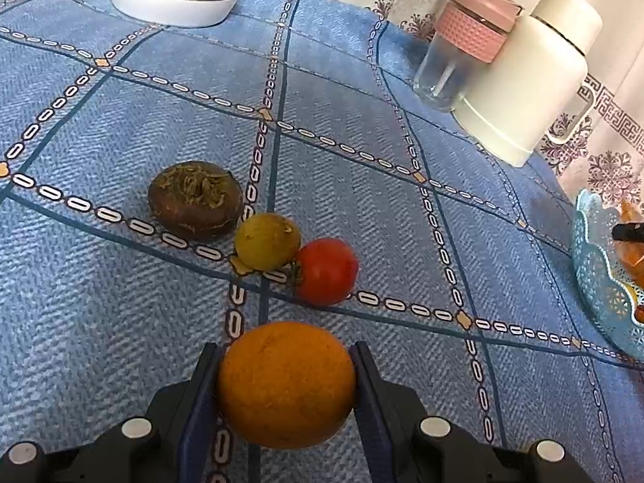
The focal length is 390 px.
Question: For grasp planning: is the width of the red tomato located at x=327, y=270 more than 5 centimeters?
Answer: no

Question: Quick check: is the dark brown fruit located at x=194, y=199 too wide for fingers that open to 10 centimeters?
Answer: no

Question: Is the orange located at x=287, y=384 narrow enough to fit in the gripper, which opens to 2 centimeters?
Answer: no

Question: right or left: where does the basket located at x=610, y=291 have to go to get to the yellow-green fruit located at x=266, y=241?
Answer: left

